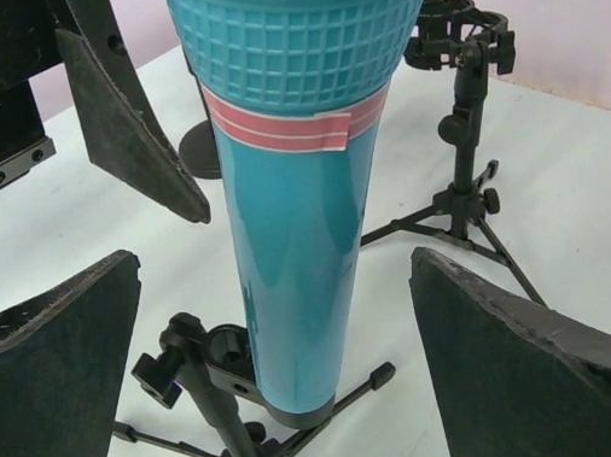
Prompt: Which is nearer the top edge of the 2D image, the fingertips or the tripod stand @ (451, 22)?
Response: The tripod stand @ (451, 22)

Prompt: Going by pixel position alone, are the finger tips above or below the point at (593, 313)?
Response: Above

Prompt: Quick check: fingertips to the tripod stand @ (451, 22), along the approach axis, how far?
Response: Roughly 0.262 m

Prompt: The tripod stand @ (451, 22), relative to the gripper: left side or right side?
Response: Right

